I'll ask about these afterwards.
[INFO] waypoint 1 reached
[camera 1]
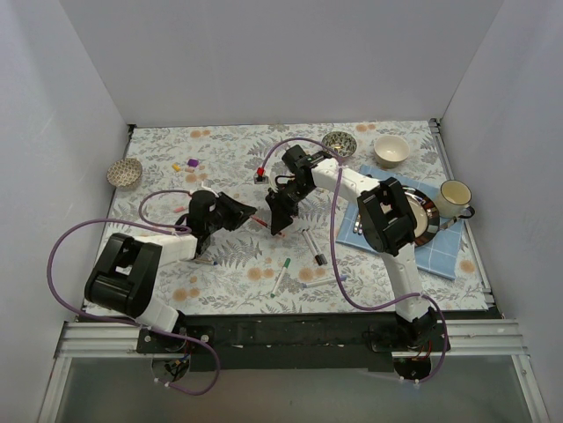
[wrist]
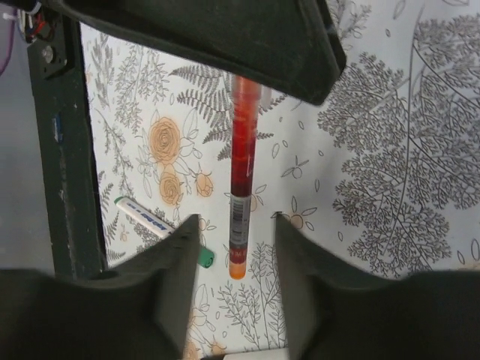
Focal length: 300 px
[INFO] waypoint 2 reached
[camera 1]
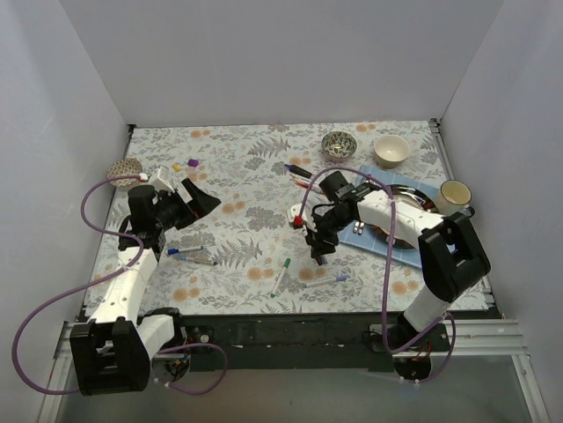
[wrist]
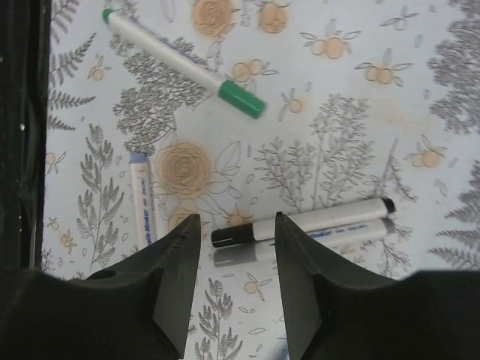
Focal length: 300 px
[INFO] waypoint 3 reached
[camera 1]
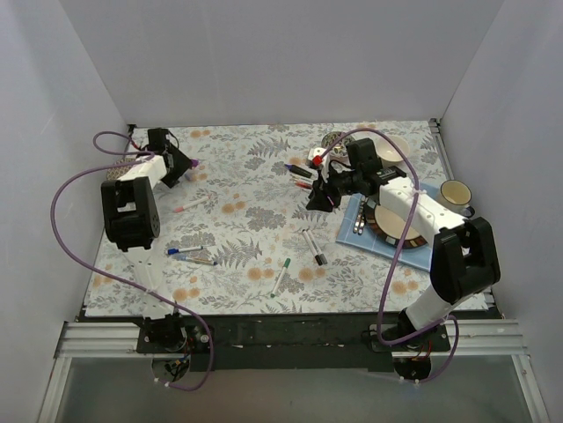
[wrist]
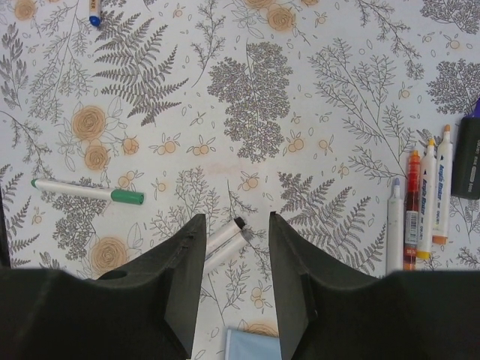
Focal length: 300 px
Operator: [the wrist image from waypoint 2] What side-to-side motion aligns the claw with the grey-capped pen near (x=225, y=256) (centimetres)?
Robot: 0.9 centimeters to the left
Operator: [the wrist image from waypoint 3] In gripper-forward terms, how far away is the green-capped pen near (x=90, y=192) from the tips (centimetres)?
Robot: approx. 10.6 centimeters
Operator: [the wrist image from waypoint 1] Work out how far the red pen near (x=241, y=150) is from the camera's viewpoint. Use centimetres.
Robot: approx. 12.3 centimeters
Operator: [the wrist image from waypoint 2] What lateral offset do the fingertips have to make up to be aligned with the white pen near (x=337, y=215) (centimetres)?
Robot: 6.5 centimeters to the right
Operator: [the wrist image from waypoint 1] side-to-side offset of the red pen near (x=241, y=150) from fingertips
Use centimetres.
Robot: 0.2 centimeters to the right
